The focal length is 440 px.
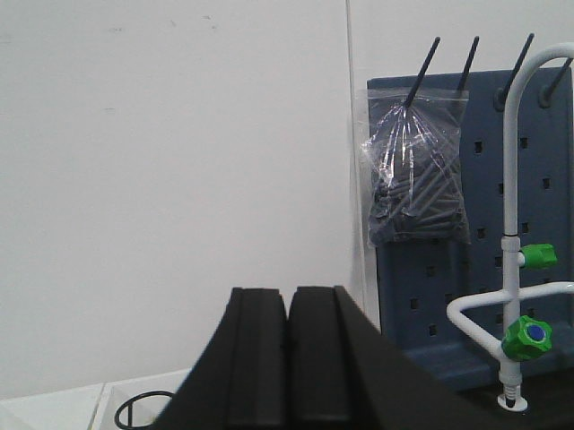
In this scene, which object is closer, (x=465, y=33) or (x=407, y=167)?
(x=407, y=167)

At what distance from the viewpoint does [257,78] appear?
72.2 cm

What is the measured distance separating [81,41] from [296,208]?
1.380ft

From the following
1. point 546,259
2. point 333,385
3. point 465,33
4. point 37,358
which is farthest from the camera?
point 465,33

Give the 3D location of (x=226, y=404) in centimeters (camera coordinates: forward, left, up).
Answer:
(7.2, 1.0, -3.2)

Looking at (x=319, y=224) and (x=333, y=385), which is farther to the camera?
(x=319, y=224)

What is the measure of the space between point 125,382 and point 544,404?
0.644 metres

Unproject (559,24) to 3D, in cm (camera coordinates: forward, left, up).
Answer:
(80.9, -48.7, 32.5)

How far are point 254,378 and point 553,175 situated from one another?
0.872m

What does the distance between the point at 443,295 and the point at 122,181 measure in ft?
1.909

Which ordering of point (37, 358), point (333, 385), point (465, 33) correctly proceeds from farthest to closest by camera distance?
point (465, 33) → point (37, 358) → point (333, 385)

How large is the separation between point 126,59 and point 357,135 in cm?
38.7

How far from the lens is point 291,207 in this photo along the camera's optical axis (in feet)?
2.491

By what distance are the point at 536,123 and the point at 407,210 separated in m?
0.303

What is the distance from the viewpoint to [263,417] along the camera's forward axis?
7.0 cm

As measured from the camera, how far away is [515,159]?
639mm

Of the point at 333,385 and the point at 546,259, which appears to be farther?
the point at 546,259

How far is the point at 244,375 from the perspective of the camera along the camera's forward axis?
7.9cm

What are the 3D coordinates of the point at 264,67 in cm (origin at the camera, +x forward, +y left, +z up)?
(72.2, 4.1, 22.1)

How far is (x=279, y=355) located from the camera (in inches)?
3.41

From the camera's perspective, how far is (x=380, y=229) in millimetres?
696

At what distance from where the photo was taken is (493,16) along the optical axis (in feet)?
2.571

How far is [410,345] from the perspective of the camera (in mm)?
799
